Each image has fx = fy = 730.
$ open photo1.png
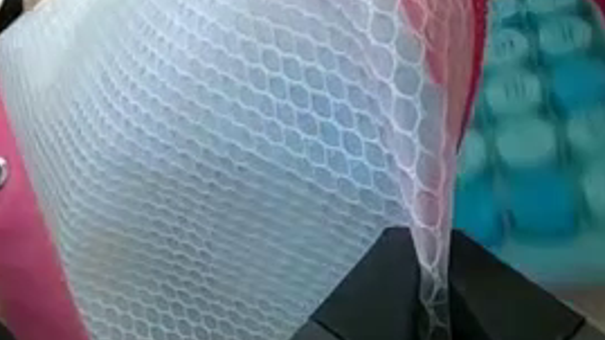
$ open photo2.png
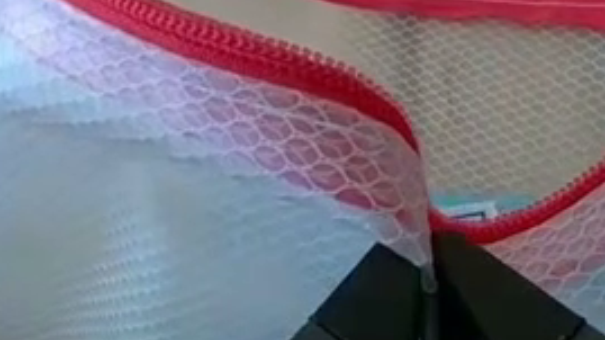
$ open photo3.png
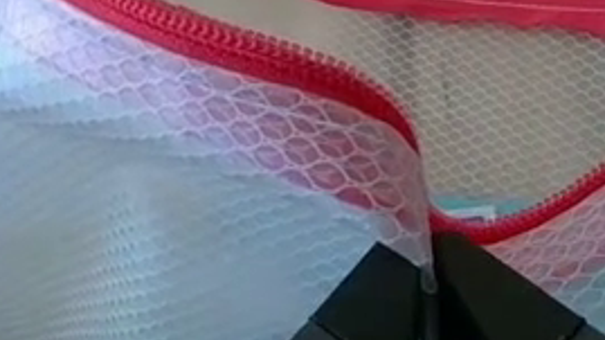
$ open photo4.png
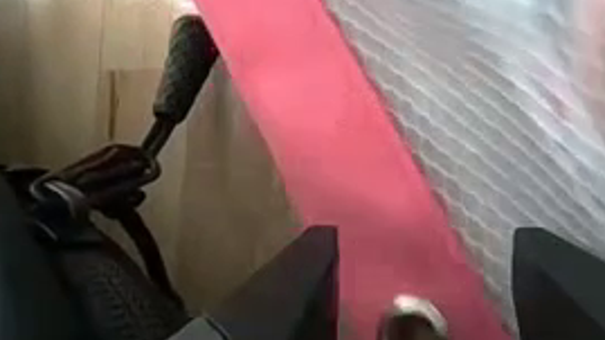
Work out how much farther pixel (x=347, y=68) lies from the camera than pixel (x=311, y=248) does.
2.9cm.

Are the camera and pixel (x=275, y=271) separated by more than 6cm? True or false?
True.

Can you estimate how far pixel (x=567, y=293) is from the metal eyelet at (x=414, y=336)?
3.7cm.

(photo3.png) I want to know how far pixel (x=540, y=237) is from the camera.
18.5cm.

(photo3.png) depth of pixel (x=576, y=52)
21.3cm.

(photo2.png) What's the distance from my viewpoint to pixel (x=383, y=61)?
24.3cm.

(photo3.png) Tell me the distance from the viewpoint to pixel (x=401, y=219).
11.2cm.

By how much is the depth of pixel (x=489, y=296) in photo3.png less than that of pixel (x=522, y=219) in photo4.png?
2.8cm.

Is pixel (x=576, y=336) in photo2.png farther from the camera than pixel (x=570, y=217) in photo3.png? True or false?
False.

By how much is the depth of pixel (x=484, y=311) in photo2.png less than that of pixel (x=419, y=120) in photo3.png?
15.5cm.

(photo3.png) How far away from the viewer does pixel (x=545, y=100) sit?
21.4cm.

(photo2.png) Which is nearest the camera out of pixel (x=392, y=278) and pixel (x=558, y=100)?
Pixel (x=392, y=278).

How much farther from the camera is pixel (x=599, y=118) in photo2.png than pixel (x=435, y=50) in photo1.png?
10.1cm.

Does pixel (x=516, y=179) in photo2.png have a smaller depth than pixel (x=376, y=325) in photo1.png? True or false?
False.

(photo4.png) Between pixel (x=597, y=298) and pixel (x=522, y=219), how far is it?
2.9cm.

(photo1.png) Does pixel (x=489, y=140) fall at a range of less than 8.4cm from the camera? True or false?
False.

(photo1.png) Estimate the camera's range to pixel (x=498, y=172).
20.5cm.

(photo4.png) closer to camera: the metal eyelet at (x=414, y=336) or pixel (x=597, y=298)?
Pixel (x=597, y=298).

